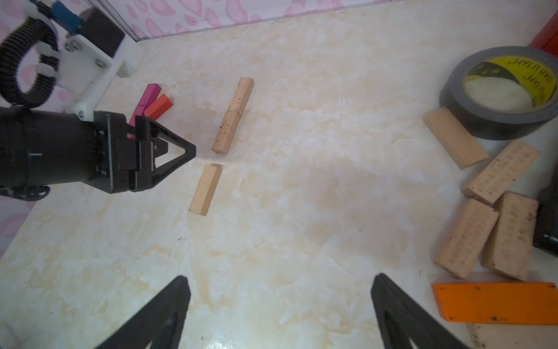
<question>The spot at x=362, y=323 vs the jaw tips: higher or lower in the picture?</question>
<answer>lower</answer>
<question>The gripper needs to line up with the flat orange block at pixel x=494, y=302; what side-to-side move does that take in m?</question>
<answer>right 0.197 m</answer>
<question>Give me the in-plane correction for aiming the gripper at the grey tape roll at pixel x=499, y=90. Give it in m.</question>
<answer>right 0.287 m / up 0.066 m</answer>
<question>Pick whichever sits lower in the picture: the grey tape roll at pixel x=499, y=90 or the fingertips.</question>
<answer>the fingertips</answer>
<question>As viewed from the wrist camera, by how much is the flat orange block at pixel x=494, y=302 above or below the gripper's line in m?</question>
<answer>down 0.087 m</answer>
